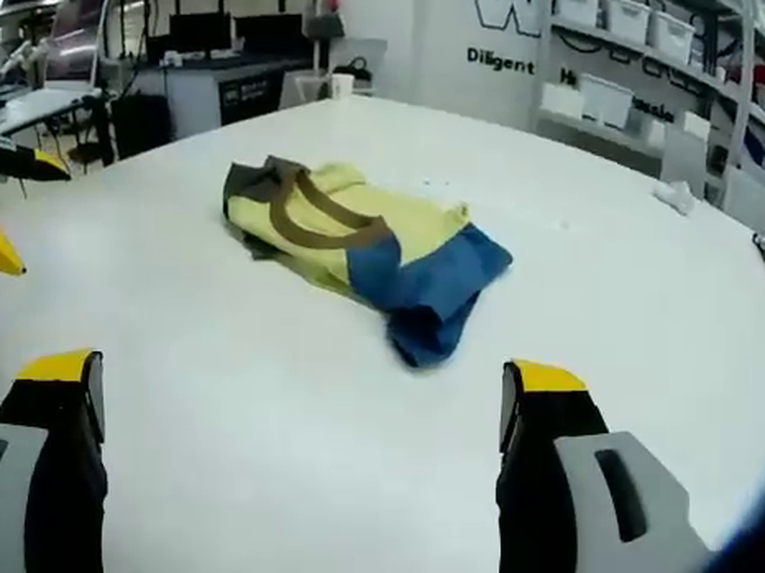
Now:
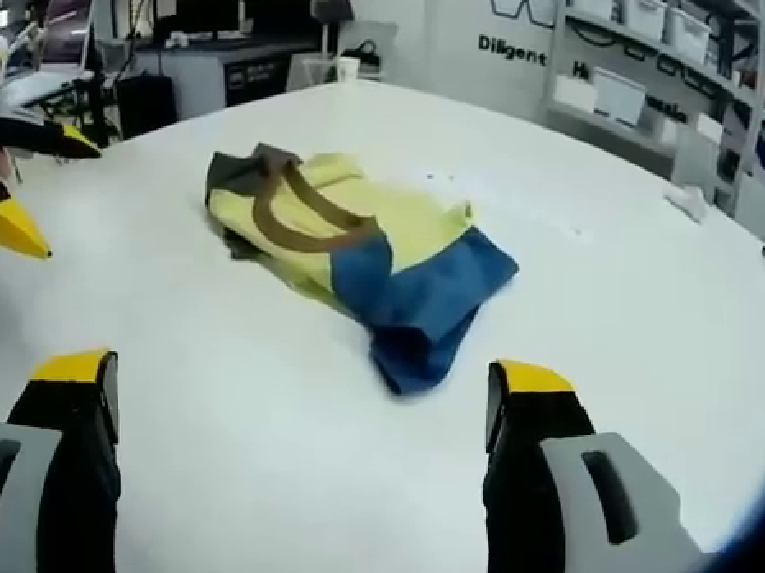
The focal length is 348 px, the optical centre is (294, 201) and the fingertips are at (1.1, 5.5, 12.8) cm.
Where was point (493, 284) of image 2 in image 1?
[491, 273]
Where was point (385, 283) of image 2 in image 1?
[395, 274]
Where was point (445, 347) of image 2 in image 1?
[452, 326]
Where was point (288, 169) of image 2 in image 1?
[299, 178]
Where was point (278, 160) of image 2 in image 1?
[289, 169]
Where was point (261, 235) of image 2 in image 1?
[280, 236]
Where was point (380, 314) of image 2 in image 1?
[392, 301]
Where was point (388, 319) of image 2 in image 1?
[400, 304]
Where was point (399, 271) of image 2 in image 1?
[408, 263]
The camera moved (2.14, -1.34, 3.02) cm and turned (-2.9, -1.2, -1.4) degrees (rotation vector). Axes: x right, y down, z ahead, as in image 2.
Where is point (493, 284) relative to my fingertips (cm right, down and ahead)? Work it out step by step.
Same point in image 1: (491, 273)
Lens distortion: large, but it has little effect on this depth
With the camera's turn undone = (491, 273) rotated by (2.9, 1.2, 1.4) degrees = (497, 260)
Disparity in y = 260 − 284 = -24 px
Pixels from centre = 260 − 201 = 59 px
Depth = (focal length × move down − pixels from centre × move ahead) ÷ disparity = (348 × (-1.34) − 59 × 3.02) ÷ (-24) = (-466.32 − 178.18) ÷ (-24) = -644.5 ÷ (-24) = 26.9 cm
Right of the camera ≈ 17.8 cm
Down from the camera ≈ 7.5 cm
Offset = (right, down, depth) − fingertips = (17.8, 7.5, 26.9) − (1.1, 5.5, 12.8) = (16.7, 2.0, 14.1) cm
Between the fingers? no
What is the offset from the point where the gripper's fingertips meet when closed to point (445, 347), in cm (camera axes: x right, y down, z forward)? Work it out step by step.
Same point in image 1: (452, 326)
Lens distortion: large, but it has little effect on this depth
With the camera's turn undone = (452, 326) rotated by (2.9, 1.2, 1.4) degrees = (455, 311)
Disparity in y = 311 − 347 = -36 px
Pixels from centre = 311 − 201 = 110 px
Depth = (focal length × move down − pixels from centre × move ahead) ÷ disparity = (348 × (-1.34) − 110 × 3.02) ÷ (-36) = (-466.32 − 332.2) ÷ (-36) = -798.52 ÷ (-36) = 22.2 cm
Right of the camera ≈ 11.1 cm
Down from the camera ≈ 10.7 cm
Offset = (right, down, depth) − fingertips = (11.1, 10.7, 22.2) − (1.1, 5.5, 12.8) = (10.0, 5.2, 9.4) cm
Between the fingers? no
